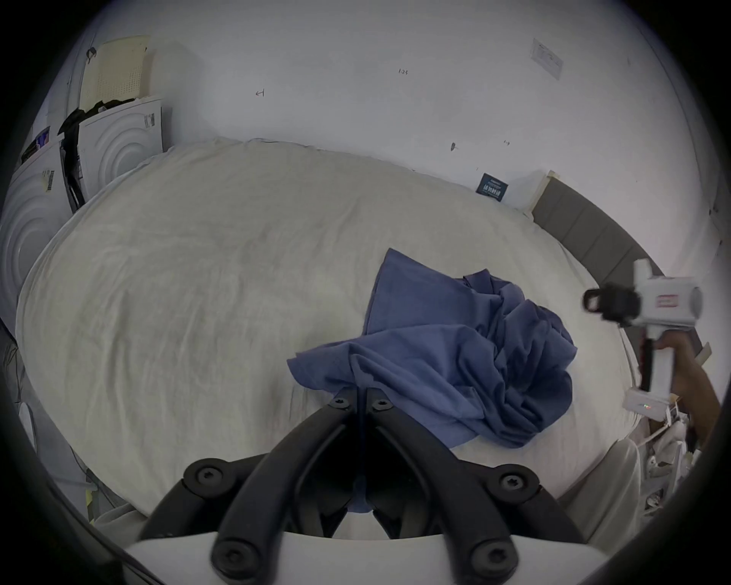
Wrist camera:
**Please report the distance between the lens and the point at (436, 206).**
That's 0.566 m.

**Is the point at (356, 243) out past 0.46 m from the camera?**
No

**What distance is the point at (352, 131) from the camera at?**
The point at (352, 131) sits about 0.839 m away.

